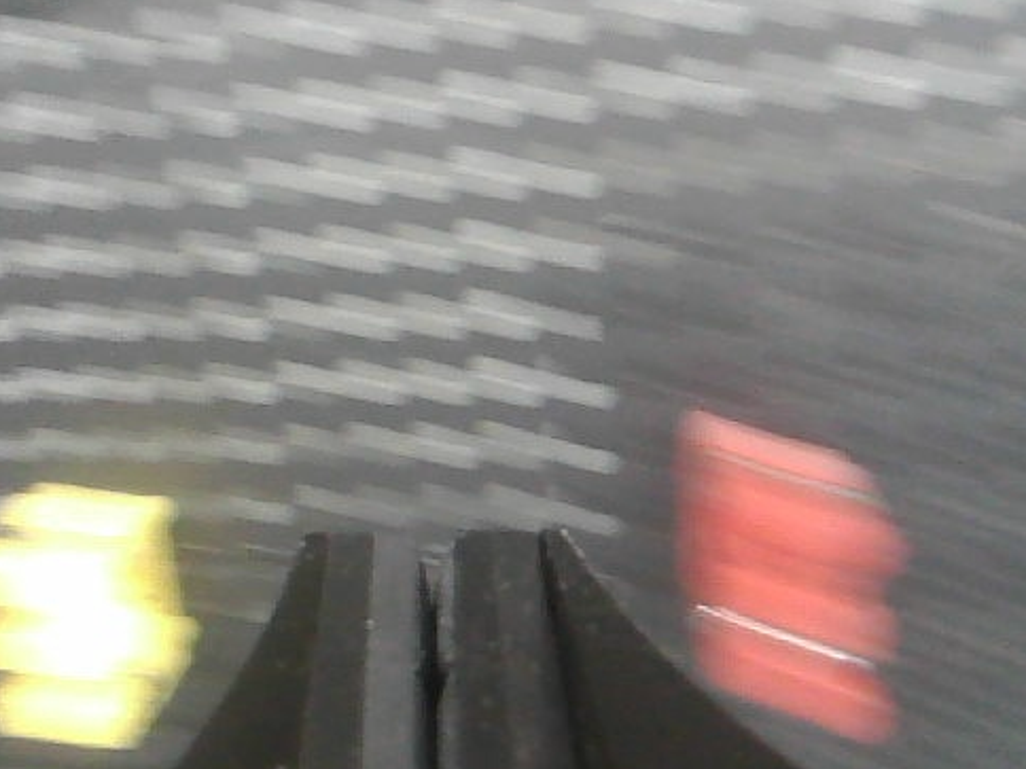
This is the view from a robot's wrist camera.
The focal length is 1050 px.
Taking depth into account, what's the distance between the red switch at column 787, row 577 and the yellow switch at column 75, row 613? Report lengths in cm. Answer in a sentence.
The distance from the red switch at column 787, row 577 to the yellow switch at column 75, row 613 is 15.8 cm.
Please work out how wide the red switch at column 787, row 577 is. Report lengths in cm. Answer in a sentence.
The true width of the red switch at column 787, row 577 is 4.7 cm.
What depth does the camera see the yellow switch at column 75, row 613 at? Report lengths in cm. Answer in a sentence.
The camera sees the yellow switch at column 75, row 613 at a depth of 23.8 cm.
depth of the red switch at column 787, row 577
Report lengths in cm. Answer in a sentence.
The red switch at column 787, row 577 has a depth from the camera of 23.1 cm.
